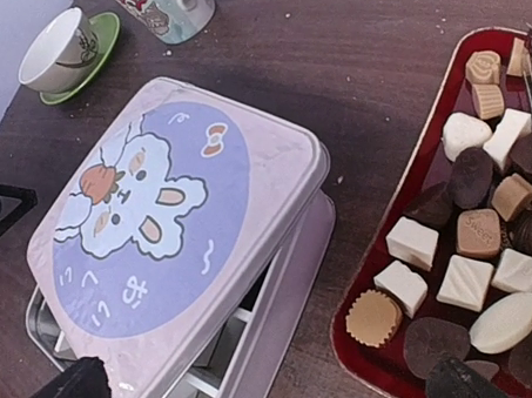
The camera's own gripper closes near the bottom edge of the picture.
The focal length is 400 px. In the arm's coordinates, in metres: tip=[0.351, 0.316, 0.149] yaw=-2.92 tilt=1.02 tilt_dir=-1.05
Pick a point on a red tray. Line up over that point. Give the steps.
Red tray: pixel (379, 366)
Where the gripper would land: (364, 377)
Offset right in the image ≈ 0.005 m
Offset up in the image ≈ 0.005 m
Image right, in the arm's axes = (cos(yaw), sin(yaw)) = (cos(-2.92), sin(-2.92)) = (-0.976, -0.220)
Image up, in the arm's axes = (-sin(yaw), cos(yaw)) = (0.220, -0.976)
Move = offset right × image right + offset up × image up = 0.005 × (-0.976, -0.220) + 0.005 × (0.220, -0.976) = (-0.004, -0.006) m
Goal = tip + move = (0.351, 0.316) + (-0.004, -0.006) = (0.347, 0.310) m
Distance to move = √((-0.004)² + (-0.006)²) = 0.007 m
Lined up already (within 0.02 m)? 0.007 < 0.02, so yes
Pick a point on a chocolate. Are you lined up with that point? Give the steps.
Chocolate: pixel (473, 166)
Where the gripper would land: (364, 377)
Offset right in the image ≈ 0.077 m
Offset up in the image ≈ 0.104 m
Image right, in the arm's axes = (cos(yaw), sin(yaw)) = (cos(-2.92), sin(-2.92)) = (-0.976, -0.220)
Image up, in the arm's axes = (-sin(yaw), cos(yaw)) = (0.220, -0.976)
Move = offset right × image right + offset up × image up = 0.077 × (-0.976, -0.220) + 0.104 × (0.220, -0.976) = (-0.052, -0.118) m
Goal = tip + move = (0.351, 0.316) + (-0.052, -0.118) = (0.299, 0.198) m
Distance to move = √((-0.052)² + (-0.118)²) = 0.129 m
Lined up (within 0.02 m)? 0.129 ≥ 0.02, so no
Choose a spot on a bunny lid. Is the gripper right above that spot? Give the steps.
Bunny lid: pixel (155, 240)
Where the gripper would land: (364, 377)
Offset right in the image ≈ -0.094 m
Offset up in the image ≈ 0.075 m
Image right, in the arm's axes = (cos(yaw), sin(yaw)) = (cos(-2.92), sin(-2.92)) = (-0.976, -0.220)
Image up, in the arm's axes = (-sin(yaw), cos(yaw)) = (0.220, -0.976)
Move = offset right × image right + offset up × image up = -0.094 × (-0.976, -0.220) + 0.075 × (0.220, -0.976) = (0.108, -0.053) m
Goal = tip + move = (0.351, 0.316) + (0.108, -0.053) = (0.459, 0.263) m
Distance to move = √(0.108² + (-0.053)²) = 0.120 m
Lined up (within 0.02 m)? 0.120 ≥ 0.02, so no
